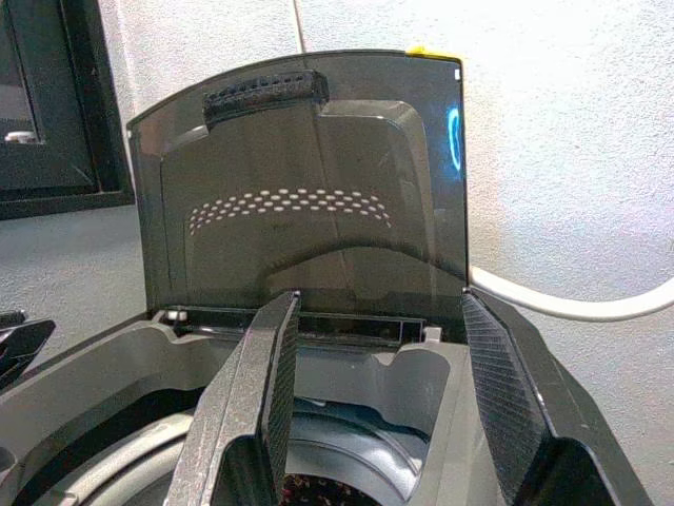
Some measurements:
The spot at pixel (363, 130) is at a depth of 42.6 cm.
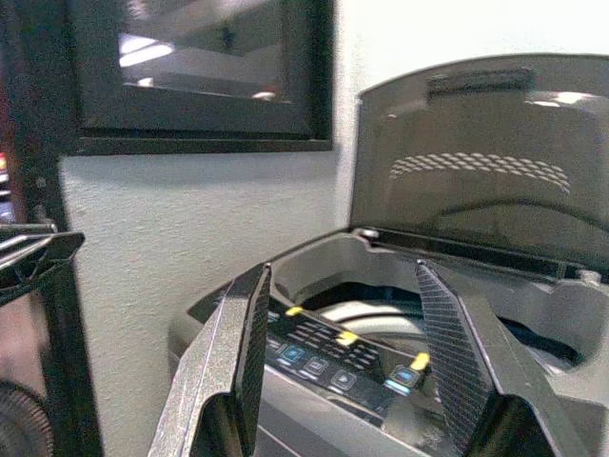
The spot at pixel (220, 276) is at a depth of 71.3 cm.
